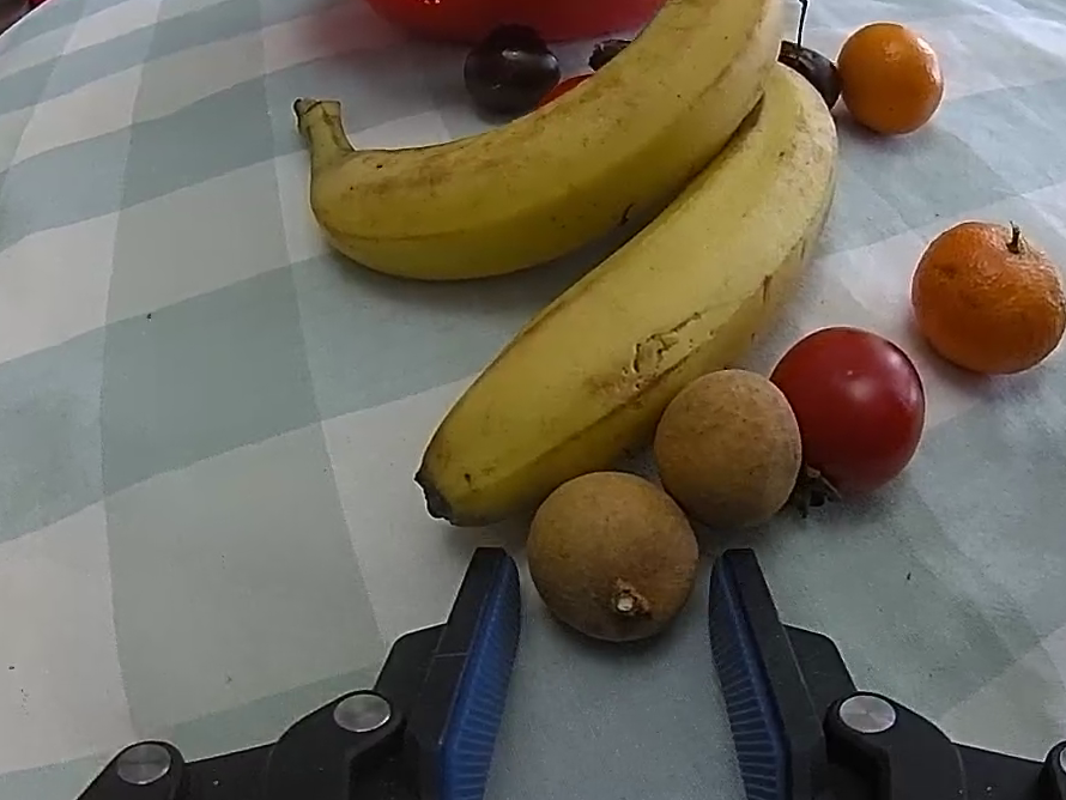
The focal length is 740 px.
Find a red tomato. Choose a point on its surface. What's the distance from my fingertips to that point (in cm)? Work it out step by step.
Where the fingertips would meet: pixel (609, 576), depth ≈ 13.1 cm
Red tomato: pixel (852, 410), depth ≈ 12.7 cm
Ahead = object depth - fingertip depth = 12.7 - 13.1 = -0.4 cm
Right of the fingertips ≈ 4.3 cm
Down from the fingertips ≈ -3.0 cm
Distance = √(ahead² + right² + down²) = √((-0.4)² + 4.3² + (-3.0)²) = 5.3 cm
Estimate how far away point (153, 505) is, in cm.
13.1
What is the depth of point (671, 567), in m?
0.109
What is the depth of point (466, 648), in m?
0.090
